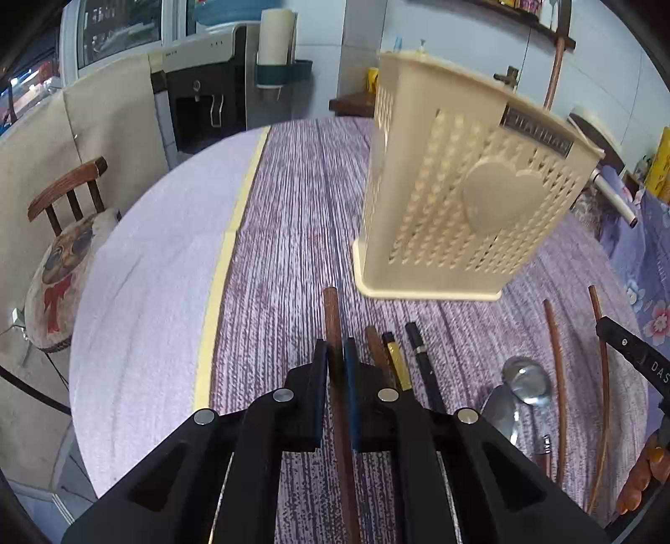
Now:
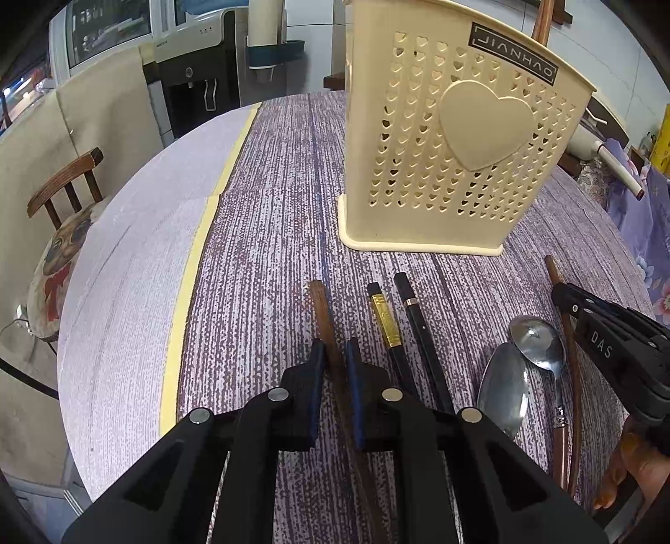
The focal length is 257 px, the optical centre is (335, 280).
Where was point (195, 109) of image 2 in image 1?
[200, 123]
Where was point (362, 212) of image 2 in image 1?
[380, 267]
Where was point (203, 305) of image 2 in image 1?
[228, 347]
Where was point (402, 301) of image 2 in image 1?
[412, 348]
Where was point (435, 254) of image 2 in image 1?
[441, 301]
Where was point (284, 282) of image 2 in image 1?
[306, 329]
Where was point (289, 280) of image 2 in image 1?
[311, 327]
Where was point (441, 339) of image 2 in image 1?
[445, 381]
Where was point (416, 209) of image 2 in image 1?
[429, 265]
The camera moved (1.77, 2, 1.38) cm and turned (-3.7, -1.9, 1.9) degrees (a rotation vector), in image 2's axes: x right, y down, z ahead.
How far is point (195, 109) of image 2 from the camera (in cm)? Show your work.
Same point in image 1: (200, 123)
Lens distortion: too large to triangulate
Estimated depth ≈ 57.2 cm
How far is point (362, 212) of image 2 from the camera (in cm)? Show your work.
Same point in image 1: (380, 267)
Lens distortion: small
With the camera's turn undone = (380, 267) rotated by (3.7, 1.9, -1.9) degrees = (388, 248)
Shift in y = 248 - 212 = 36 px
Pixels from centre = 248 - 280 = -32 px
Depth = (focal length * move down - pixels from centre * move ahead) / shift = (257 * 2 - (-32) * 1.38) / 36 = (514 - (-44.16)) / 36 = 558.16 / 36 = 15.5 cm
